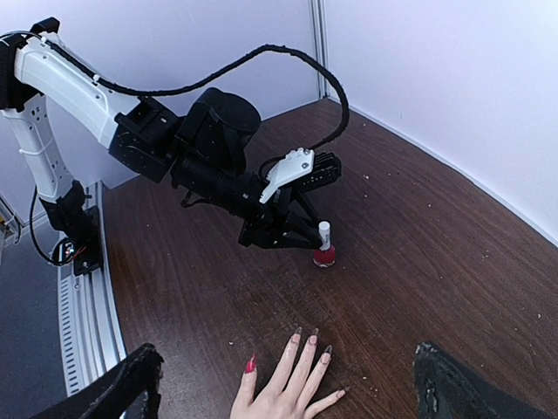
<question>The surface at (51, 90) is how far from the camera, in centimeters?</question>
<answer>26 centimeters</answer>
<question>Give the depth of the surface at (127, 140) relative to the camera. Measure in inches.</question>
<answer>11 inches</answer>
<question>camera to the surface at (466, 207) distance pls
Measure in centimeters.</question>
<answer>49 centimeters</answer>
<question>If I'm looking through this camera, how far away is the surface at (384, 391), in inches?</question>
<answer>12 inches</answer>
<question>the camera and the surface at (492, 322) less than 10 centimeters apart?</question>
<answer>No</answer>
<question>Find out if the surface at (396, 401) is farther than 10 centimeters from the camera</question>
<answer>Yes</answer>
